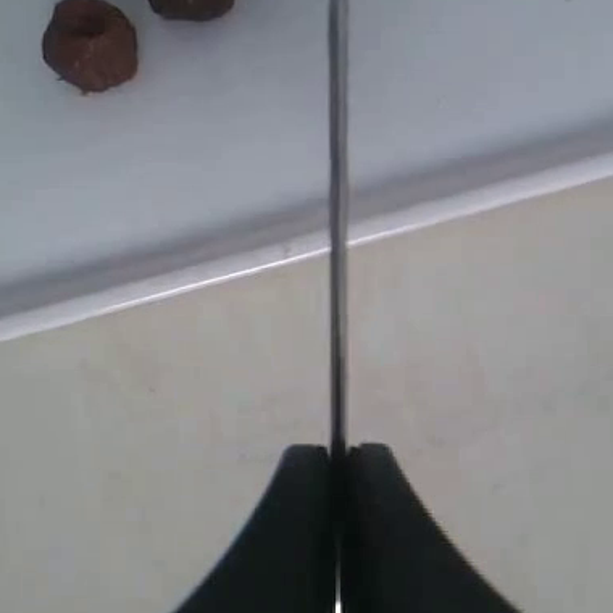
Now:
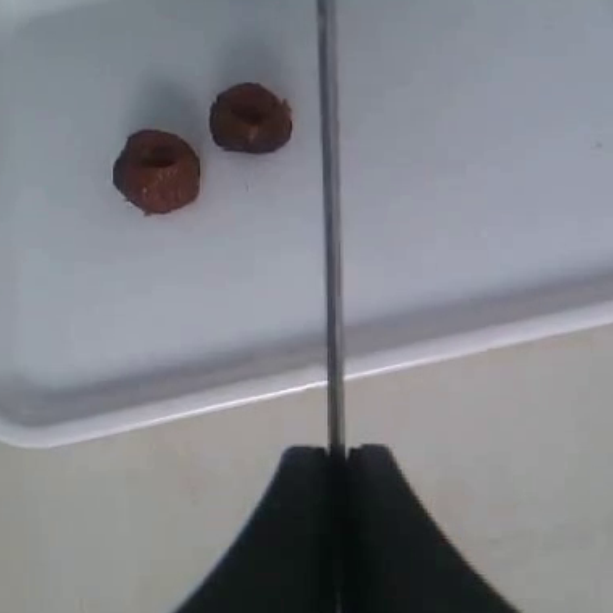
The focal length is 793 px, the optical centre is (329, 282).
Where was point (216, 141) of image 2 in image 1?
[154, 7]
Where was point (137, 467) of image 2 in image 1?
[93, 358]
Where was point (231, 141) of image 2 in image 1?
[169, 7]
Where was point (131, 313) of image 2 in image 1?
[74, 200]
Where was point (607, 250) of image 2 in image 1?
[577, 109]
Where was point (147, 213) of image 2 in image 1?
[84, 92]
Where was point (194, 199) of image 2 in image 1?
[133, 74]
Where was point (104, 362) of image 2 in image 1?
[49, 252]
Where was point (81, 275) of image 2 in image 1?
[17, 161]
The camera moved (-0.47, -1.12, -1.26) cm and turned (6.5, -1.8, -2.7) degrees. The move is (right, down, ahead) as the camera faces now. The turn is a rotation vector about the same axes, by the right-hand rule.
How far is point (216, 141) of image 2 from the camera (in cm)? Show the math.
Match in image 1: (154, 7)
Lens distortion: small
With the camera's turn undone = (154, 7) rotated by (-6.5, 1.8, 2.7) degrees = (196, 99)
Disparity in y = 99 − 141 = -42 px
Pixels from centre = 99 − 282 = -183 px
Depth = (focal length × move down − pixels from centre × move ahead) / disparity = (793 × (-1.12) − (-183) × (-1.26)) / (-42) = (-888.16 − 230.58) / (-42) = -1118.74 / (-42) = 26.6 cm
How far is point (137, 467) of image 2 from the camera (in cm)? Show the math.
Match in image 1: (93, 358)
Lens distortion: small
With the camera's turn undone = (93, 358) rotated by (-6.5, 1.8, 2.7) degrees = (111, 438)
Disparity in y = 438 − 467 = -29 px
Pixels from centre = 438 − 282 = 156 px
Depth = (focal length × move down − pixels from centre × move ahead) / disparity = (793 × (-1.12) − 156 × (-1.26)) / (-29) = (-888.16 − (-196.56)) / (-29) = -691.6 / (-29) = 23.8 cm
